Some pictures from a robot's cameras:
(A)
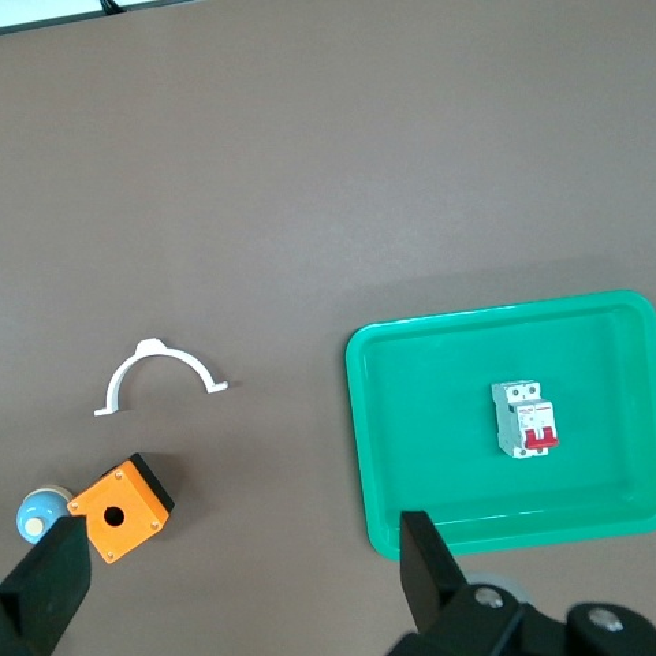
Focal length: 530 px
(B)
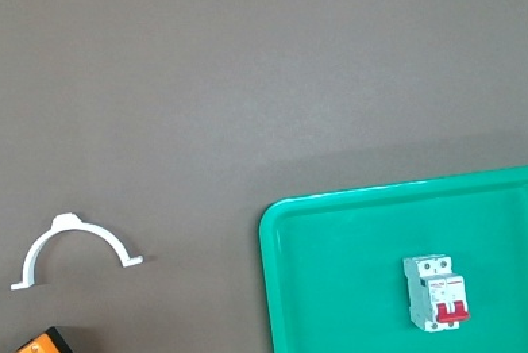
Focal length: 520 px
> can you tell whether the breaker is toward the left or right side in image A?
right
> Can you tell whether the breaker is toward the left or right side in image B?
right
